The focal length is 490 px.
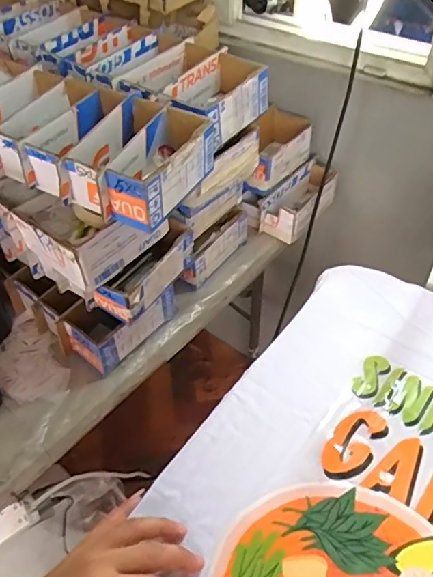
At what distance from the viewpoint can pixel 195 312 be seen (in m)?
0.820

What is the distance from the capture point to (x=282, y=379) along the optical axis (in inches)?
22.64

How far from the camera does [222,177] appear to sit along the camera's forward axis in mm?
734

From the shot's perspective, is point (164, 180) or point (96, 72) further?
point (96, 72)

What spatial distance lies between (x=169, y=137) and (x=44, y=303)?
12.16 inches

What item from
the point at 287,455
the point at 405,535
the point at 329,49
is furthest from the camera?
the point at 329,49

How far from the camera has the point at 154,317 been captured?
757mm

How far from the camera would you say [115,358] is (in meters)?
0.718

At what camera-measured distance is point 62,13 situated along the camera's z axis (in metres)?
0.929

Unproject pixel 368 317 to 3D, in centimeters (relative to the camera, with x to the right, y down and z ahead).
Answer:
(19.1, 3.5, 63.5)

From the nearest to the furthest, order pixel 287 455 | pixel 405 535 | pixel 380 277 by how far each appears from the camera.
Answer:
pixel 405 535 < pixel 287 455 < pixel 380 277

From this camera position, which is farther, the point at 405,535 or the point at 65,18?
the point at 65,18

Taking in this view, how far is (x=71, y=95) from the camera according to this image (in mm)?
693

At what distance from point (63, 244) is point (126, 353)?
22.0 cm

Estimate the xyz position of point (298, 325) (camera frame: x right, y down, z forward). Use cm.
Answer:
(10.1, 4.5, 62.6)

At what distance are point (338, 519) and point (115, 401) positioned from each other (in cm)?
36.7

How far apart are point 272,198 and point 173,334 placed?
31.2cm

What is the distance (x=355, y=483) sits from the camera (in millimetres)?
497

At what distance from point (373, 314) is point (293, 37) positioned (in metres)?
0.559

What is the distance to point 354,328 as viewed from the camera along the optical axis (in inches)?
24.42

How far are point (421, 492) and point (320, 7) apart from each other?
3.070 ft

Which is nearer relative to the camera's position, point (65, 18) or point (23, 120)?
point (23, 120)

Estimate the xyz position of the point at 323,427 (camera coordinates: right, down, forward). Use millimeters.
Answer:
(111, 144, 534)
